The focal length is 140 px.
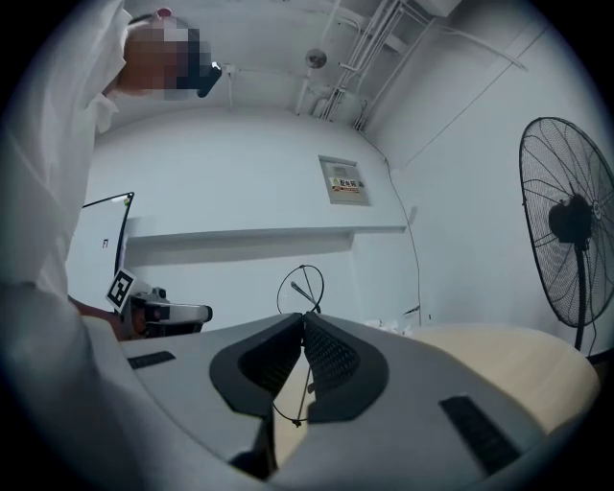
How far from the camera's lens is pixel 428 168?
1080 mm

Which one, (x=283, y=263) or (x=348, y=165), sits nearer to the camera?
(x=283, y=263)

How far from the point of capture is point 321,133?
1419mm

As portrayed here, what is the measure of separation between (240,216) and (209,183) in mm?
363

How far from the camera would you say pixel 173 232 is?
708 millimetres

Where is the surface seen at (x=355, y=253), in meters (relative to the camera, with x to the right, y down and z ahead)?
(0.401, 0.081, 1.166)

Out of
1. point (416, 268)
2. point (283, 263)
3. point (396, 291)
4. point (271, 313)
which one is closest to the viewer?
point (271, 313)

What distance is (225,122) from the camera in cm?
111.0

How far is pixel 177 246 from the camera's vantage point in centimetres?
81.3

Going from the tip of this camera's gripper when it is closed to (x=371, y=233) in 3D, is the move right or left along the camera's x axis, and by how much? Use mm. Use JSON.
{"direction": "right", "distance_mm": 576}

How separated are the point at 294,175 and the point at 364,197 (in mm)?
690

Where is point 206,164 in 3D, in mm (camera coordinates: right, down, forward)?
(-772, -613, 910)

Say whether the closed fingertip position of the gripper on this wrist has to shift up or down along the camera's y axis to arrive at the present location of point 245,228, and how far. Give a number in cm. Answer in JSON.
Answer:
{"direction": "up", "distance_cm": 14.6}

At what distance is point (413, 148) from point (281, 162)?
1.385m

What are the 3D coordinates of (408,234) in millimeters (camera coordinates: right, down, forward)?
(1082, -100, 1372)

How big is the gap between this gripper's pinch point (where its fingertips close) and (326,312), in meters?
1.004

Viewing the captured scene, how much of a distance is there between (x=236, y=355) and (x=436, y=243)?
1.641 m

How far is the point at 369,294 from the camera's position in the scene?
1.050m

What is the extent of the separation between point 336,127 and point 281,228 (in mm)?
1647

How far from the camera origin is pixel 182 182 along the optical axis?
0.815m

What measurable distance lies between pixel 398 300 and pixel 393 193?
3.644ft

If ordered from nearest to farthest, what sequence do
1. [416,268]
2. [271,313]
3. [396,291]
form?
[271,313] → [396,291] → [416,268]

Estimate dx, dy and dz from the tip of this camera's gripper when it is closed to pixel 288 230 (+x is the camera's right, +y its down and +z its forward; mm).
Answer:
(-119, -143, 871)

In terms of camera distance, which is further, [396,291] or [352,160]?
[352,160]

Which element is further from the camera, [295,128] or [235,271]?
[295,128]

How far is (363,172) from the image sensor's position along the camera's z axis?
54.15 inches

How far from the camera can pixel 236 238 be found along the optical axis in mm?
949
